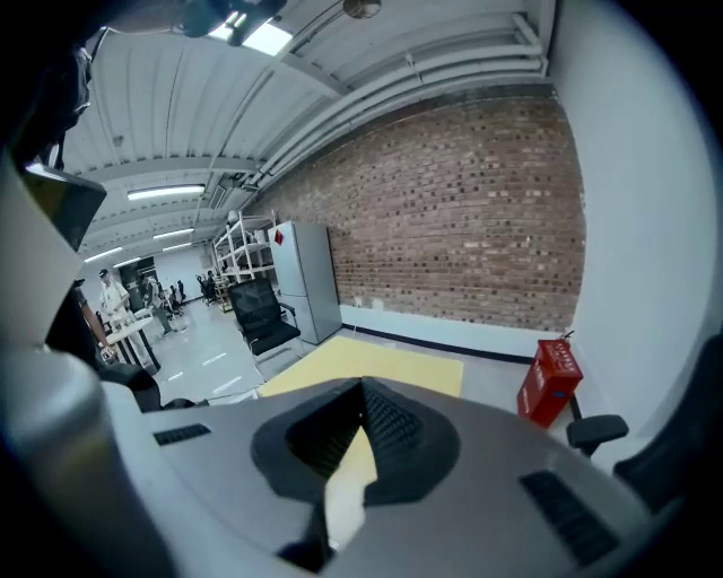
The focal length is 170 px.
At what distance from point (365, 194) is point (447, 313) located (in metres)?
1.46

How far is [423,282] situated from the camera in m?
1.61

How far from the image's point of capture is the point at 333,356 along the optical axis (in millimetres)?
700

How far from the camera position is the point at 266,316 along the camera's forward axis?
1.62 m

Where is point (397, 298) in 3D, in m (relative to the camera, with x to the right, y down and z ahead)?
(0.364, 0.086, 1.823)

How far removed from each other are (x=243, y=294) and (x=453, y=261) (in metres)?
2.02

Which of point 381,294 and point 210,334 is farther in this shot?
point 210,334

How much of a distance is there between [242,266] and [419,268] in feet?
11.86

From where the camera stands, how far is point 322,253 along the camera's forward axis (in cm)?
198.7

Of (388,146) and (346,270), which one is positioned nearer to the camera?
(388,146)

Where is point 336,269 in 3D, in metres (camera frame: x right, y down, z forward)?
(-0.354, -0.278, 2.184)

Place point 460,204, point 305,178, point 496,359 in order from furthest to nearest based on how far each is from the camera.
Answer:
1. point 305,178
2. point 496,359
3. point 460,204

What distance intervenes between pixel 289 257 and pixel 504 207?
2.03 m

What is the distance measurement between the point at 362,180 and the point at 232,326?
327.8 cm

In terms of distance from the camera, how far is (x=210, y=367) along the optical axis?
5.168ft

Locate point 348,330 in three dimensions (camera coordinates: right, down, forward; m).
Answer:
(-0.203, 0.541, 2.287)

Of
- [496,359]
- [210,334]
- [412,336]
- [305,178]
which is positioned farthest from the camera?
[210,334]

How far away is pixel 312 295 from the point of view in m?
1.87

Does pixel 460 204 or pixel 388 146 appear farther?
pixel 388 146

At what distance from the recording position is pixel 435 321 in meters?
1.64

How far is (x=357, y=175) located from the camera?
162.1 cm

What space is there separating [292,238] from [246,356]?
1.55m

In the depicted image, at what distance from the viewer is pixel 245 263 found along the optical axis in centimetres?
359.9
